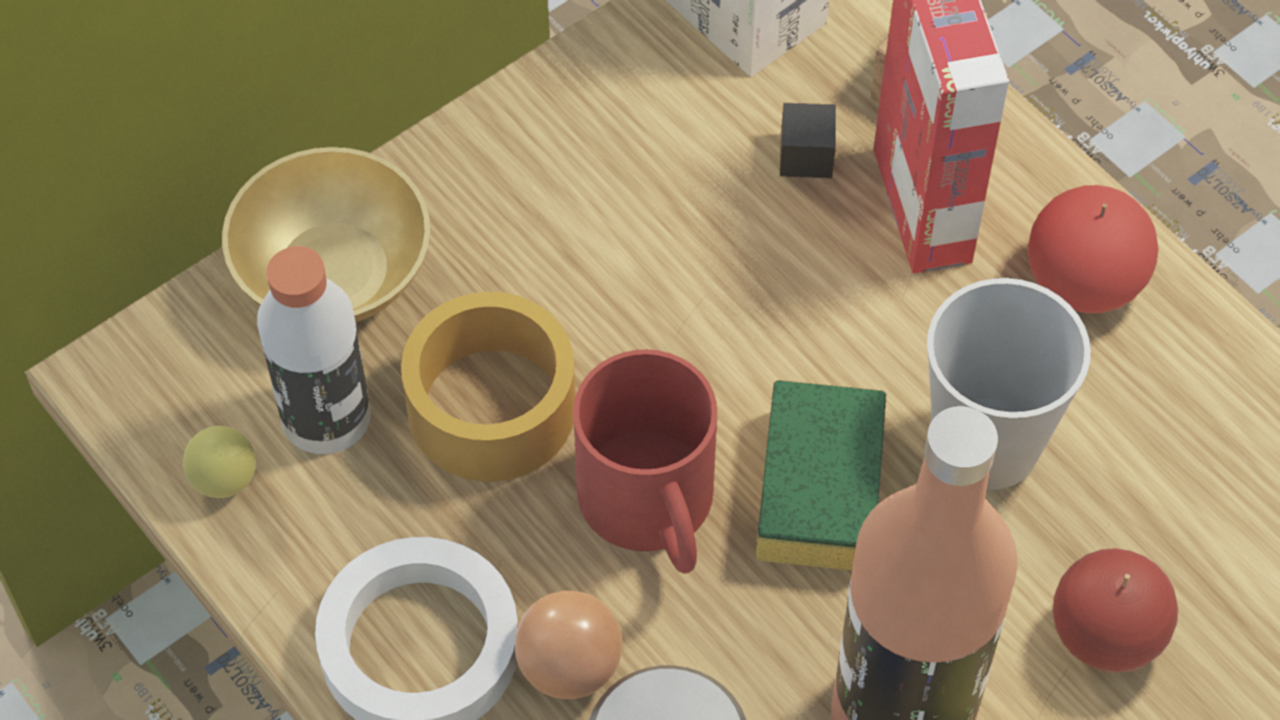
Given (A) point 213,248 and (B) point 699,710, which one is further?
(A) point 213,248

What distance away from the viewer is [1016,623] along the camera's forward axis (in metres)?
1.407

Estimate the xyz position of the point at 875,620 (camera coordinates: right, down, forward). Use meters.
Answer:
(0.111, 0.123, 1.223)

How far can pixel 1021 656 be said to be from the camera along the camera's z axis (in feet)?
4.584

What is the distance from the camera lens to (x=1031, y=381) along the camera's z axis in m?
1.447

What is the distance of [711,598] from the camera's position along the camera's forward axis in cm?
141.5

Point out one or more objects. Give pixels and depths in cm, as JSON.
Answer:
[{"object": "cube", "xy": [807, 140], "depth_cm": 153.3}, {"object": "ball", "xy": [219, 462], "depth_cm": 141.6}]

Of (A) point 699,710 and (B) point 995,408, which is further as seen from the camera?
(B) point 995,408

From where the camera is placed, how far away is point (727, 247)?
60.33 inches

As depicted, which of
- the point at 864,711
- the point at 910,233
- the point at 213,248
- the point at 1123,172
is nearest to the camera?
the point at 864,711

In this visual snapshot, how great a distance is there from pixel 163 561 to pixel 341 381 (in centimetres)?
102.5

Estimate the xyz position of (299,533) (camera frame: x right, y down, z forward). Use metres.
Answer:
(-0.188, 0.096, 1.435)

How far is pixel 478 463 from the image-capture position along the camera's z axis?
4.705ft

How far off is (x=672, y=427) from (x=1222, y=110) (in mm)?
1350

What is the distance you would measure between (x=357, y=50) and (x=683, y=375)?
27.77 inches

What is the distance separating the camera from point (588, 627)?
1.346 meters

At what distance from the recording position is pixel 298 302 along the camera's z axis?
4.409 ft

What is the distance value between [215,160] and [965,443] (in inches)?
39.51
